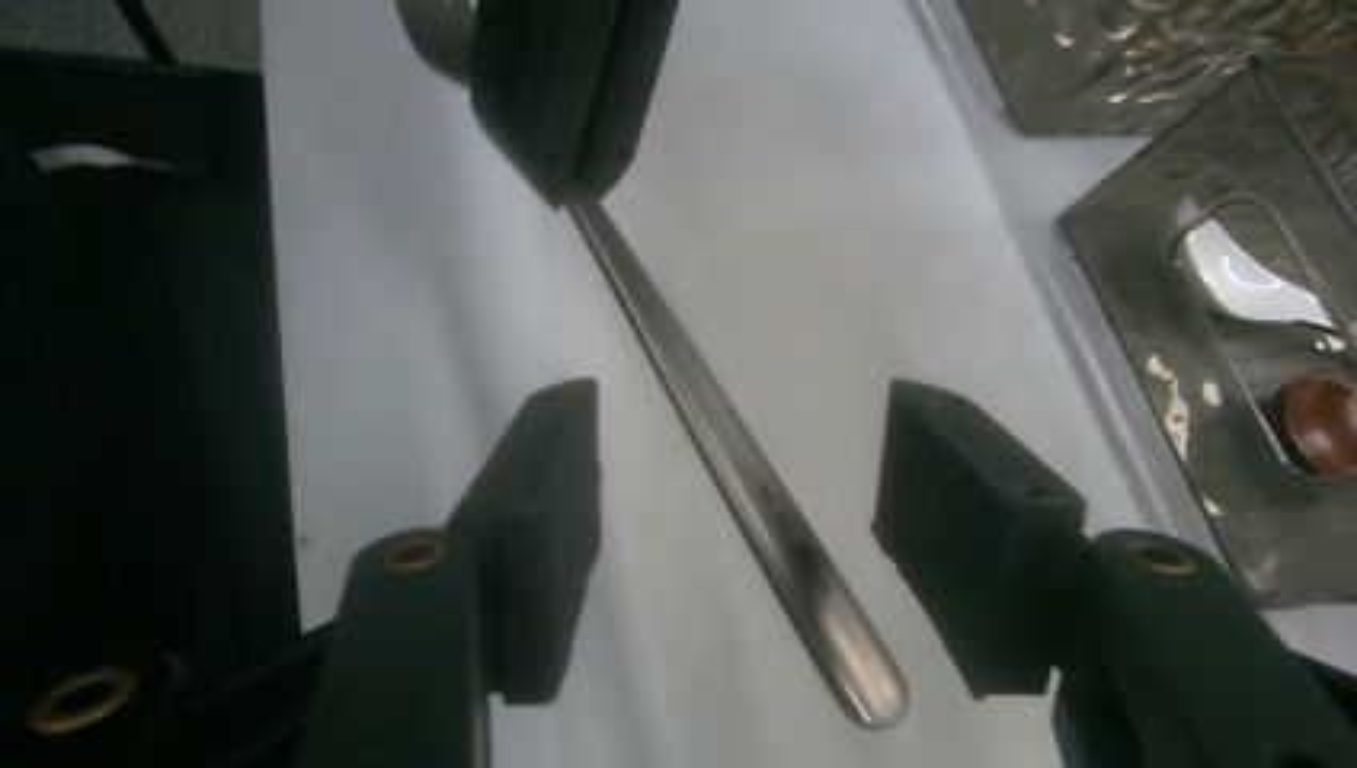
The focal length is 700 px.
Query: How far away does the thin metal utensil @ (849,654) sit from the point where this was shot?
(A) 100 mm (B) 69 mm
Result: A
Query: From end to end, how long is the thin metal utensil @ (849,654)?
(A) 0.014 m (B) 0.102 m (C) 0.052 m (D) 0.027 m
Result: B
